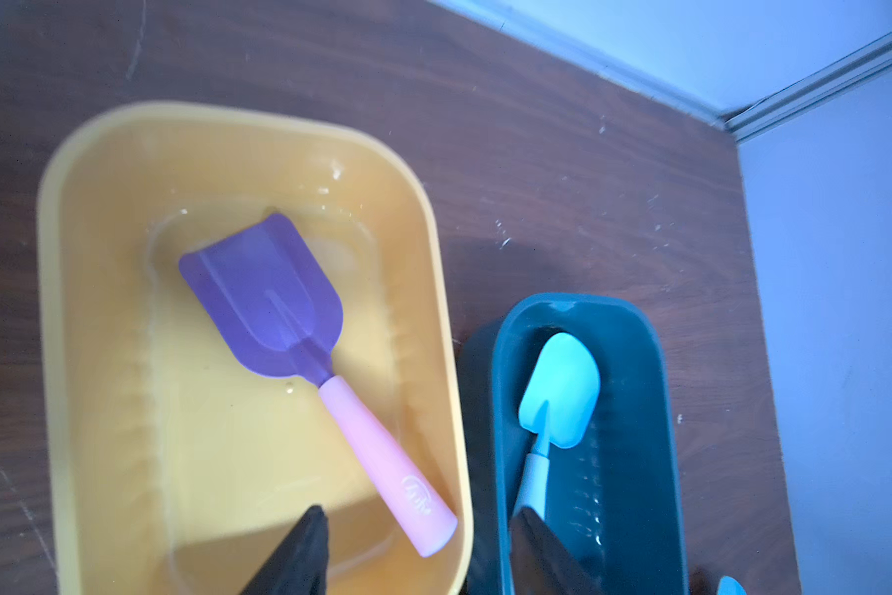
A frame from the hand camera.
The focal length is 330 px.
Of the gripper's left or right sides in the wrist camera view, which one has the purple shovel near <270, 304>?
left

If a tracker's offset is estimated x minus true x (rightward positive), and it put the estimate on the blue shovel near <564, 392> when the truth was the purple shovel near <270, 304>, is the offset positive or negative?
positive

